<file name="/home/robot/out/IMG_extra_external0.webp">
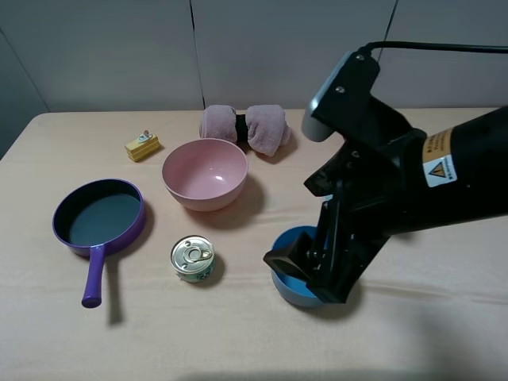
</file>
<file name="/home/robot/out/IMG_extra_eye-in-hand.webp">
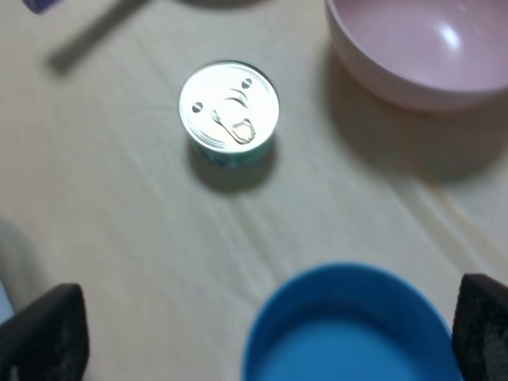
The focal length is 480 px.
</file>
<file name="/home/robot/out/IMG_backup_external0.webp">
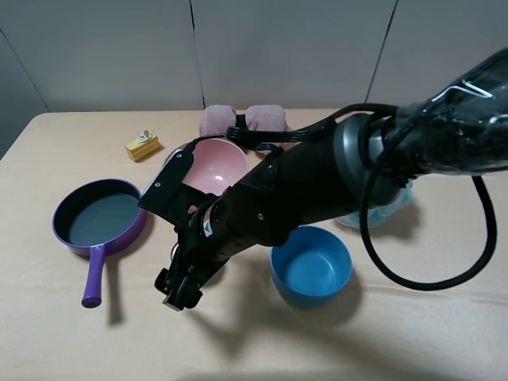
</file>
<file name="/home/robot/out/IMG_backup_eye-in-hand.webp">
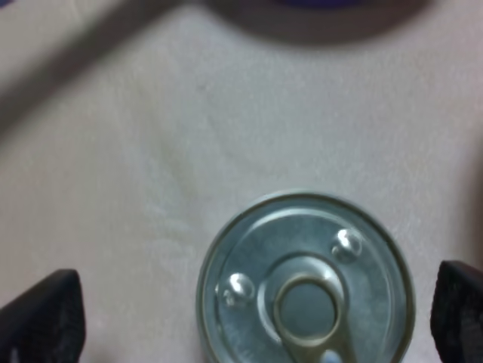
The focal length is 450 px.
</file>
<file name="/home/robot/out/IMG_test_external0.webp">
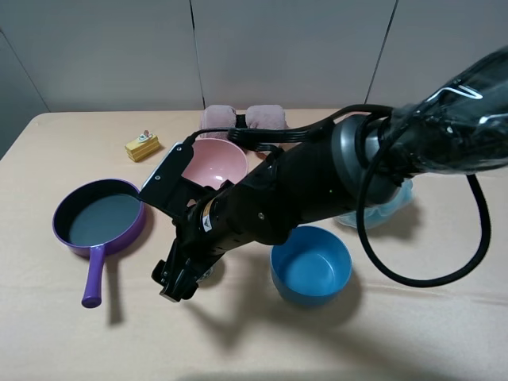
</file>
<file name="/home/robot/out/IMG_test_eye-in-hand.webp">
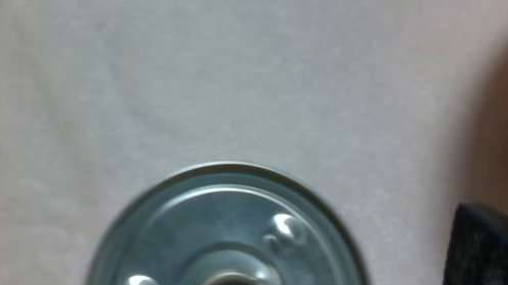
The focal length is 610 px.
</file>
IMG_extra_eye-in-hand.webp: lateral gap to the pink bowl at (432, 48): 132 millimeters right
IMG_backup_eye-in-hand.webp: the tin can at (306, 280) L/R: Right
